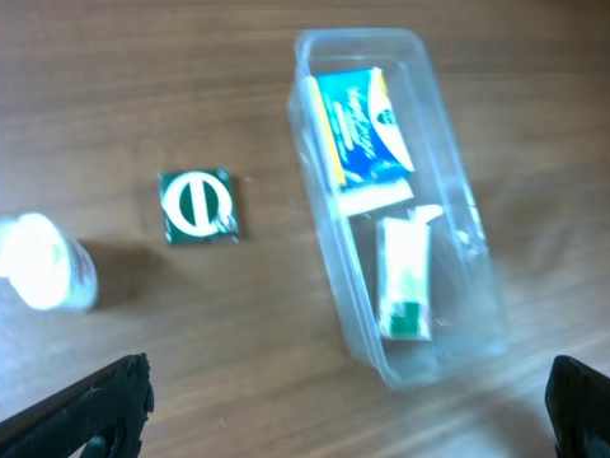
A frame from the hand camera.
Moving the container at (x=414, y=363) toward the white bottle: is that a move to the left or to the right in this view?
Options: right | left
left
Does going left move the gripper away from the green box at (x=196, y=199)?
Options: No | Yes
No
To put the container at (x=414, y=363) at the green box at (x=196, y=199), which way in the frame must it move? Answer with up or down.
Options: down | up
up
Is the white bottle supposed to come closer to the camera or go farther from the camera to get to the container at (x=414, y=363)?
Options: closer | farther
farther
If the green box at (x=196, y=199) were pushed to the white bottle, would it move closer to the viewer or farther from the viewer?
Options: farther | closer
closer
